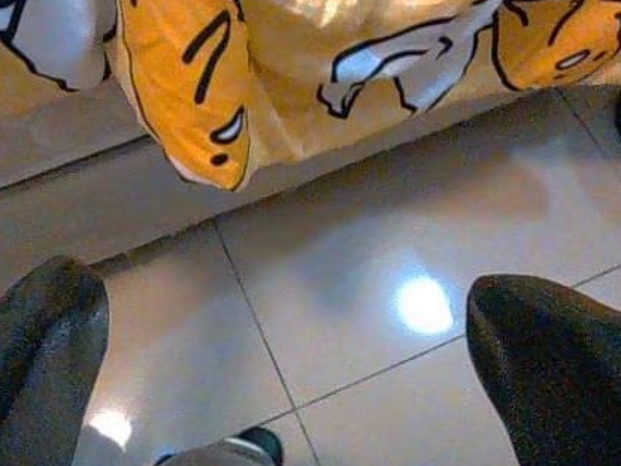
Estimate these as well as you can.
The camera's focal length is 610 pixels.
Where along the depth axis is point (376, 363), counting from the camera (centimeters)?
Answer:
70.3
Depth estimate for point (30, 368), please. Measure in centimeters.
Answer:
6.6
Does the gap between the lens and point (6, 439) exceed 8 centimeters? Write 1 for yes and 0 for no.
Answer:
0
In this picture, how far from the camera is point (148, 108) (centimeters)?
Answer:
31.2
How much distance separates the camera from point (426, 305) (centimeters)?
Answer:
73.2
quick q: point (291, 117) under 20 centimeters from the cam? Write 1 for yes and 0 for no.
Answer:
0
